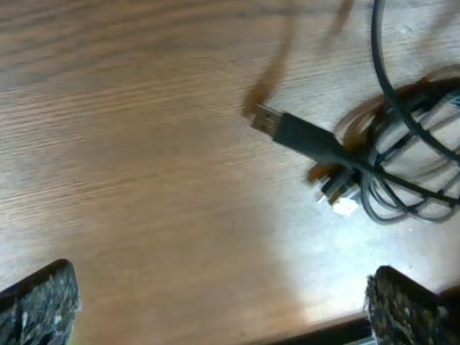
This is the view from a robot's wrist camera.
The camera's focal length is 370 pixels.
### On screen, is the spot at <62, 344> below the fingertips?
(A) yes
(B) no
A

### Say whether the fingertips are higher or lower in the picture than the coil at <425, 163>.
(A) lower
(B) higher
A

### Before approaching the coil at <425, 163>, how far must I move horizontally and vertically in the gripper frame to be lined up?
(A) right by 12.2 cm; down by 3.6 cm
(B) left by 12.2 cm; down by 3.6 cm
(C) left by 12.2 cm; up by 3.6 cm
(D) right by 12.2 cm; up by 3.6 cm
A

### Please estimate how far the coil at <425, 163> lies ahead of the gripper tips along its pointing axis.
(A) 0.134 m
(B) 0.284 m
A

